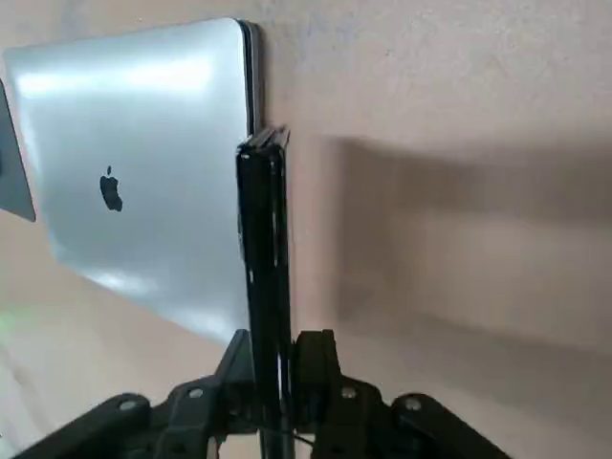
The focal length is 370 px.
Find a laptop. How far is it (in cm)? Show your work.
Location: (135, 120)
Edge pixels: (129, 34), (170, 319)
Size in pixels = √((170 - 129)² + (319 - 34)²) = 288 px
Real size ≈ 20.9 cm
Distance from the camera = focal length × real size / size in pixels = 370 × 20.9 / 288 = 26.9 cm
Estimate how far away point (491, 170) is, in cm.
14.7
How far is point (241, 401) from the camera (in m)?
0.113
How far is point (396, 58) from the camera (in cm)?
15.5
